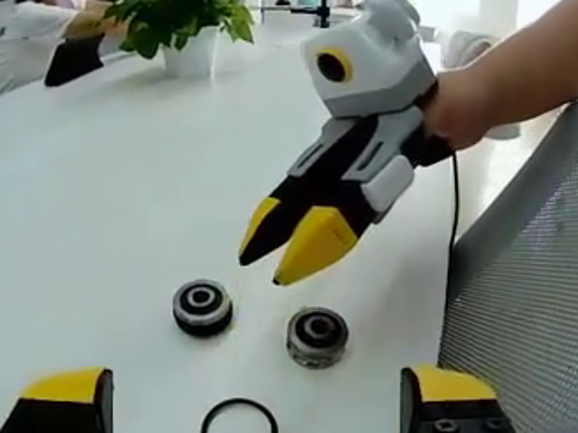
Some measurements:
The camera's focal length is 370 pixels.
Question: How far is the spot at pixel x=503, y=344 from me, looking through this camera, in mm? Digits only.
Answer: 229

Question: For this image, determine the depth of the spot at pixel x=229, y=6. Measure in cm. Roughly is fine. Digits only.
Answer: 76

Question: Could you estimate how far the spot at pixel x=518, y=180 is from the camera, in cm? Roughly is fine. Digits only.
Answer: 29

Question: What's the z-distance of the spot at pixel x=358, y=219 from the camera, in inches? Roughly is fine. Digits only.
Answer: 8

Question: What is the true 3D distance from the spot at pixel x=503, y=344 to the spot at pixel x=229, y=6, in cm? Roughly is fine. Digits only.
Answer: 84

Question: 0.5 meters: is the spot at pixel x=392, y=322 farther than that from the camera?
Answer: no

